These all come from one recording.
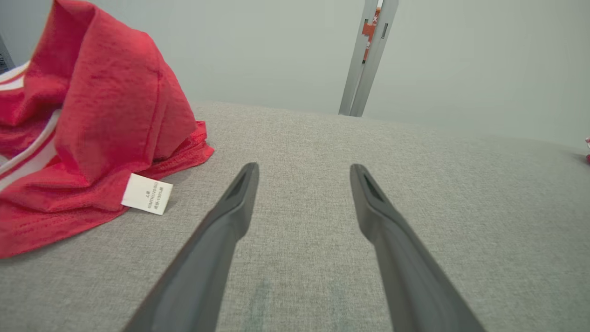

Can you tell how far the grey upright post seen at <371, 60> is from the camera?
0.609 metres.

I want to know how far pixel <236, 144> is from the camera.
0.271 metres.

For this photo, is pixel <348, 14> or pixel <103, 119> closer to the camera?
Pixel <103, 119>.

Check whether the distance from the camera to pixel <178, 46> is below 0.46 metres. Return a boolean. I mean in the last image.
False

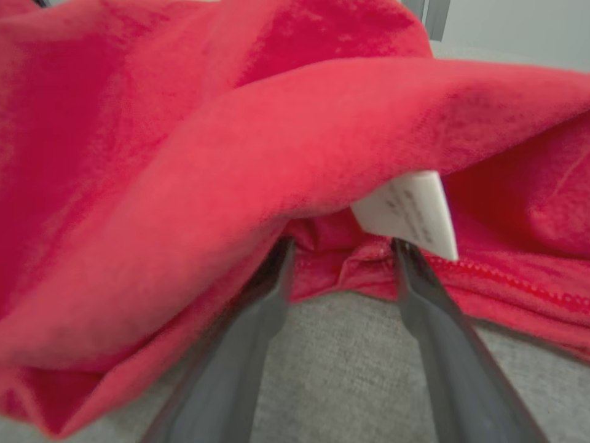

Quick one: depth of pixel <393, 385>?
0.093 metres.

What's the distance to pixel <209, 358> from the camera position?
0.068 metres.

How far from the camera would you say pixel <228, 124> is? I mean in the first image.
0.312 metres.

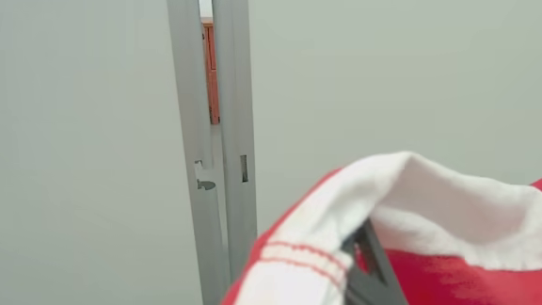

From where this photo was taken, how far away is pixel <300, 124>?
0.576 metres.

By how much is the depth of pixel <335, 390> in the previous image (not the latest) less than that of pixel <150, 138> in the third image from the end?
0.081 metres.

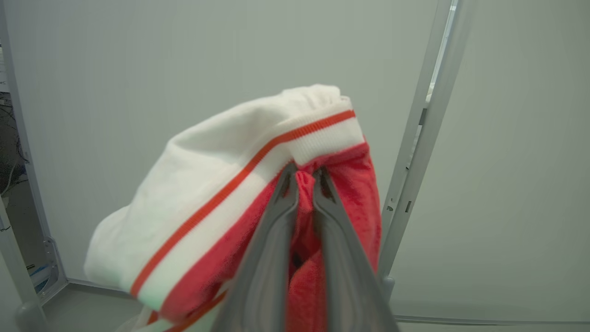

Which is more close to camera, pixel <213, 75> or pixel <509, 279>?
Pixel <213, 75>.

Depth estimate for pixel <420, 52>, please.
0.492 metres.

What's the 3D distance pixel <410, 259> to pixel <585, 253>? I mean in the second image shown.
0.057 metres.

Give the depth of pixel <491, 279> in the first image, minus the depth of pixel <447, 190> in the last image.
-0.411 metres.

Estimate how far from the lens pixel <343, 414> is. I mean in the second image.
0.091 metres.

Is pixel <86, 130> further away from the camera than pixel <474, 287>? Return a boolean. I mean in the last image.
False

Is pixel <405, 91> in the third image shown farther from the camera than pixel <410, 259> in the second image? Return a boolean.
True

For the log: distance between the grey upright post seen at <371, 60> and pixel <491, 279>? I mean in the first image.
0.581 metres.

